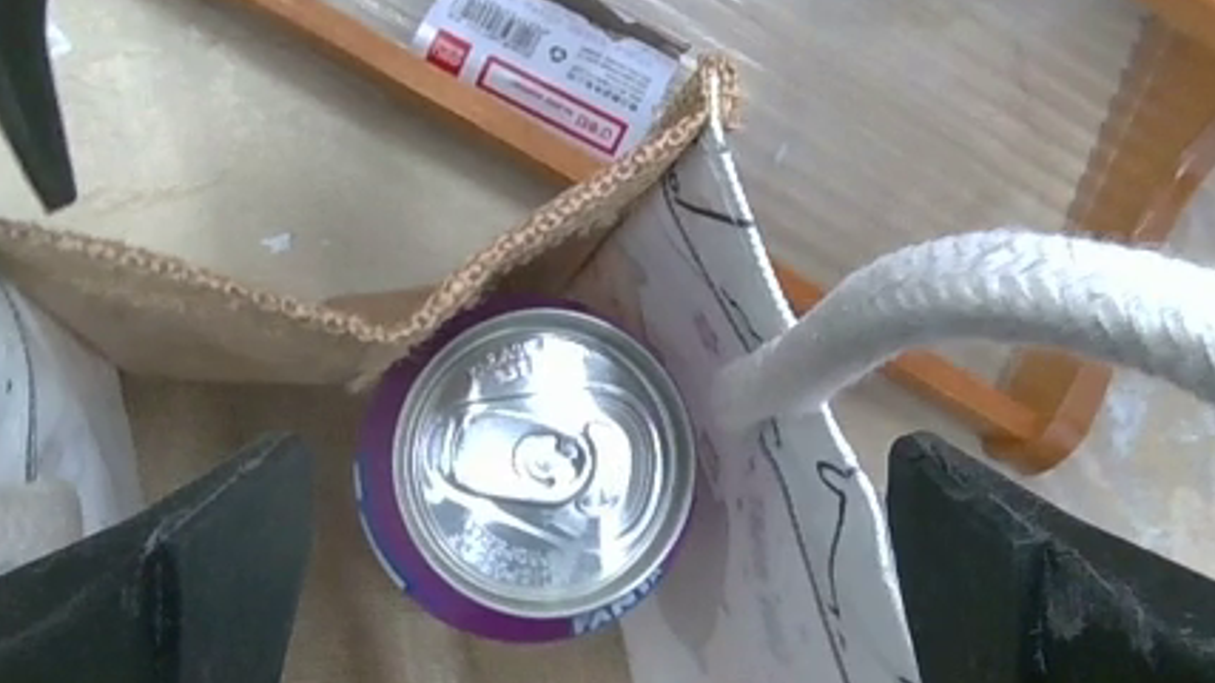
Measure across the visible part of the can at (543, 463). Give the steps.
Real span ≈ 6.0 cm
Opposite edges: (396, 579), (663, 371)
Span in pixels = √((663 − 396)² + (579 − 371)²) = 338 px
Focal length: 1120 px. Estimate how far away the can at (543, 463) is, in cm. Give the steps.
Distance from the camera = focal length × real span ÷ span in pixels = 1120 × 6.0 ÷ 338 = 19.9 cm
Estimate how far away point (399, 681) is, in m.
0.293
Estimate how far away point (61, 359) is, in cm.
18.7
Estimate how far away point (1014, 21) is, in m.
0.368
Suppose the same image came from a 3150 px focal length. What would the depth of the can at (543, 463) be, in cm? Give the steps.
Distance from the camera = focal length × real span ÷ span in pixels = 3150 × 6.0 ÷ 338 = 55.9 cm
